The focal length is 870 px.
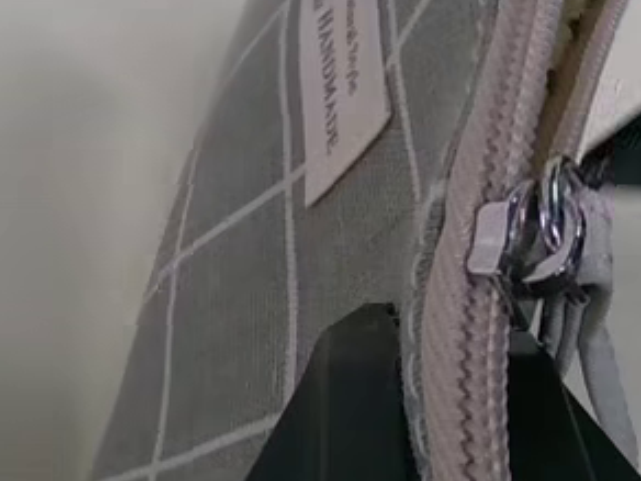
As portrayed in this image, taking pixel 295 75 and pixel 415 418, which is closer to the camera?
pixel 415 418

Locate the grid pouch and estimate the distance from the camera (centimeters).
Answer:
[288, 255], 12.9 centimeters

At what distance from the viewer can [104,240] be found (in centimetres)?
20.4

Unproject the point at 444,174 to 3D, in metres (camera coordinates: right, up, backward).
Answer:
(0.012, 0.007, -0.087)

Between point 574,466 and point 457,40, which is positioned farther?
point 457,40

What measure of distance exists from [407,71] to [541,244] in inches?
1.99

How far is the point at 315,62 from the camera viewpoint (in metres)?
0.146

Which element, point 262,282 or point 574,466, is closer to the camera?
point 574,466

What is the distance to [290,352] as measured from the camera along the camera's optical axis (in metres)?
0.117

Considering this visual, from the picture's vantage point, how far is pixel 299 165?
13.7 centimetres

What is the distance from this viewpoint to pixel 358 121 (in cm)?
12.6

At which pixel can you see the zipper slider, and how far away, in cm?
[545,227], 7.4 cm

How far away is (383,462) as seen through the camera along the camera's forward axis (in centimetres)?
6.6

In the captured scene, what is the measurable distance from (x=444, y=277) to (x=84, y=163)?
16.4 cm

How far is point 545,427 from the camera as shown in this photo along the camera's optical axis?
0.219 feet

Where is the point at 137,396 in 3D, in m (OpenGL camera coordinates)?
(-0.034, -0.029, -0.162)

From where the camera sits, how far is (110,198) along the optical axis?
0.703 feet

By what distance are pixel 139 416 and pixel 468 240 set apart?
98 mm
